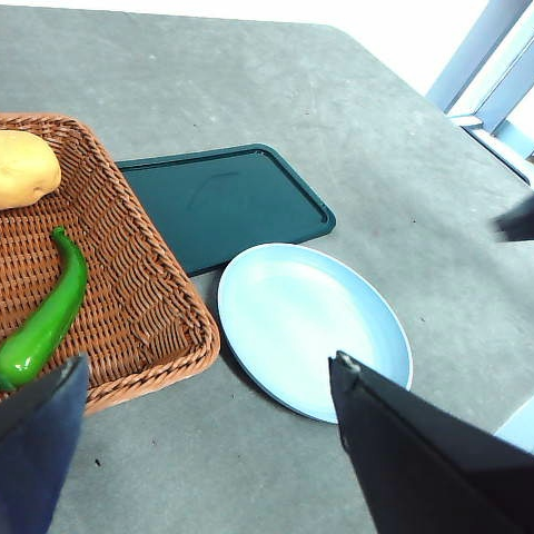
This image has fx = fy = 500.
Which vertical edge of the frame is not the closest one to the pepper @ (43,323), right or left?
Right
For the shortest reach from an image edge to the basket @ (142,289), should the arm enter from the right or left edge?
Left
Which way should the gripper drift, left or right, to bump into the pepper @ (43,323)?
Left
